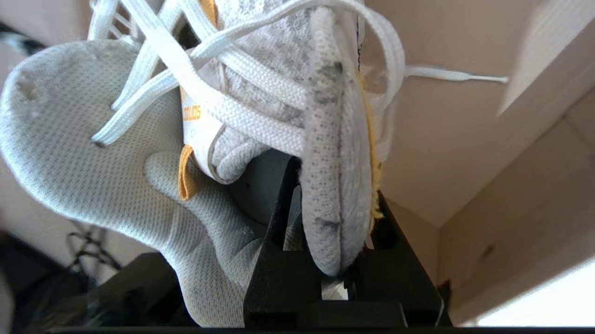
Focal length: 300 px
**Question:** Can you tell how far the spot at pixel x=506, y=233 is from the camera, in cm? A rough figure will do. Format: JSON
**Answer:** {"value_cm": 20}

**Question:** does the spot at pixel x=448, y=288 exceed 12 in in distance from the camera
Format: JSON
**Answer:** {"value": false}

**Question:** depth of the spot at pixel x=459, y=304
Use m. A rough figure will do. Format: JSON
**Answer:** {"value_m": 0.21}

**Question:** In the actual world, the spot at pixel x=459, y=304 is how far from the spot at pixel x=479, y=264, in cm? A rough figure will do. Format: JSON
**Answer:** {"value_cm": 3}

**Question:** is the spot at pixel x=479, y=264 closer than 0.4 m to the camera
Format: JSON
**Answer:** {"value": true}

